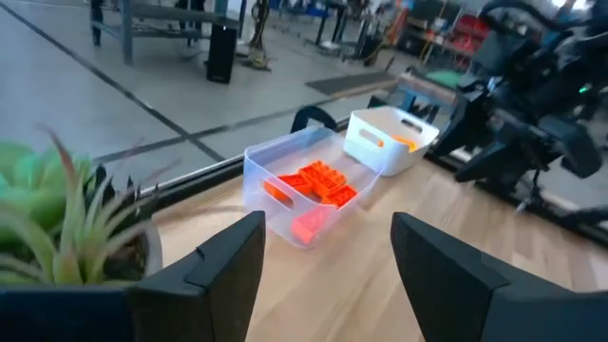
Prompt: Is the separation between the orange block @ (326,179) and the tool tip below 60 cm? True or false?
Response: true

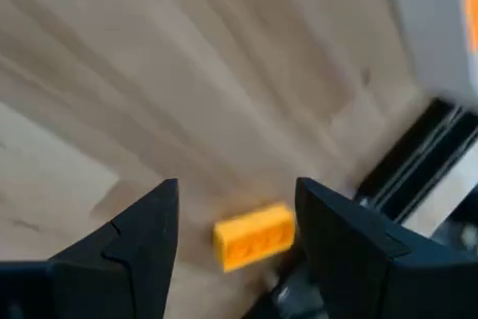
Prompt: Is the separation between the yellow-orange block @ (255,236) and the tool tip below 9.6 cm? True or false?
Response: false

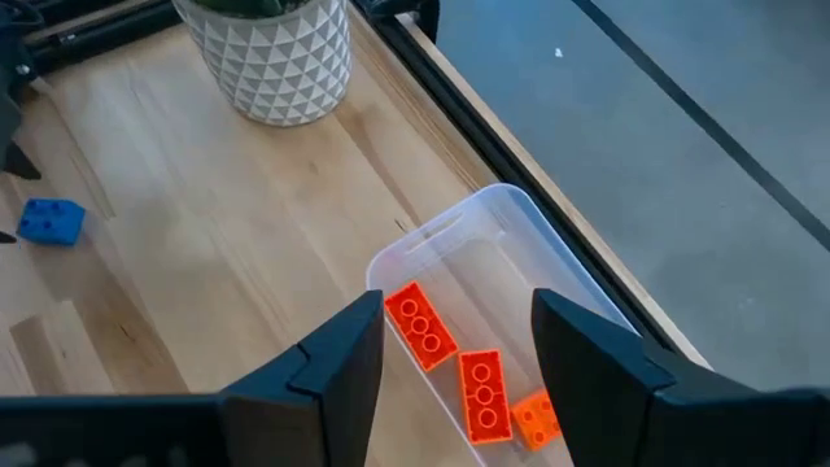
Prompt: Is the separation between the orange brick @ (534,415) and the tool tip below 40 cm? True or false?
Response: true

